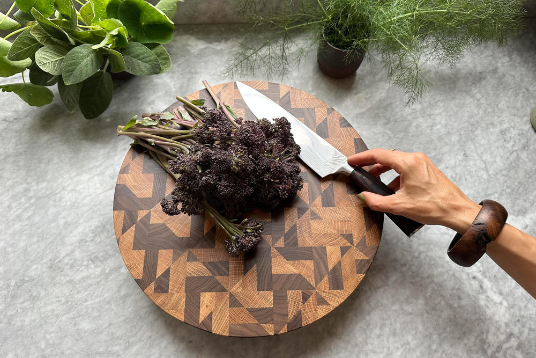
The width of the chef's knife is 0.04 metres.
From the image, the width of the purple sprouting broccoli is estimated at 0.19 metres.
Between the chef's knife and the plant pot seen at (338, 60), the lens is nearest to the chef's knife.
